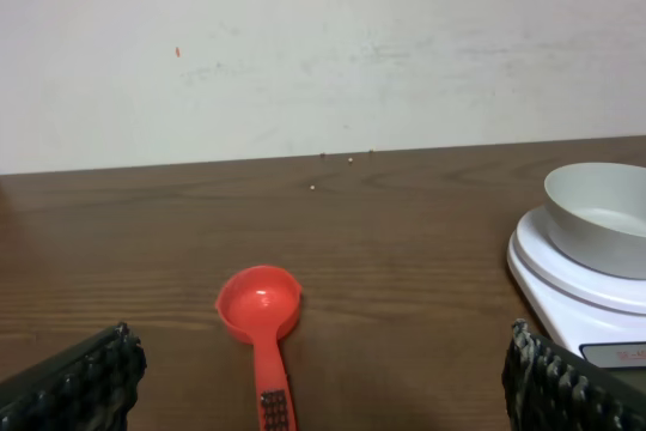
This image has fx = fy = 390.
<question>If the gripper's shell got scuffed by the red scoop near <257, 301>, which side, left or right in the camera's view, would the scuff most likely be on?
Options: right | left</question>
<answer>left</answer>
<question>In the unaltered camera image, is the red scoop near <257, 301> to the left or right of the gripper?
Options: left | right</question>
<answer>left</answer>
